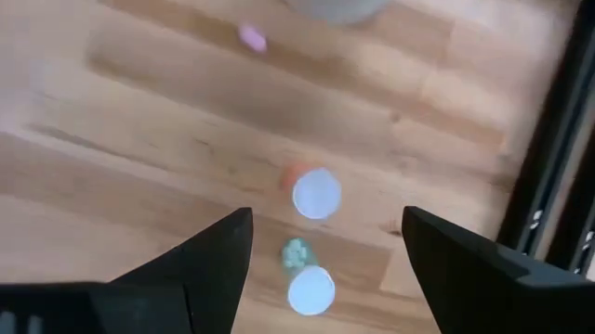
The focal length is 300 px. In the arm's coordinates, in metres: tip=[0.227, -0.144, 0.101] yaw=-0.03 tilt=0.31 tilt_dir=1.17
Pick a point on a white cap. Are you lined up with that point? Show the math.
White cap: at (314, 196)
Where the gripper would land: (300, 181)
Gap right in the picture ≈ 0.008 m
Gap up in the picture ≈ -0.008 m
Picture right, in the arm's axes = (cos(yaw), sin(yaw)) = (cos(-0.03), sin(-0.03)) = (1.000, -0.030)
Picture up, in the arm's axes = (-sin(yaw), cos(yaw)) = (0.030, 1.000)
Move = gap right × picture right + gap up × picture up = 0.008 × (1.000, -0.030) + (-0.008) × (0.030, 1.000) = (0.008, -0.008) m
Target = tip + move = (0.227, -0.144) + (0.008, -0.008) = (0.235, -0.152) m
Distance to move = √(0.008² + (-0.008)²) = 0.011 m
Lined up (within 0.02 m)? 0.011 < 0.02, so yes
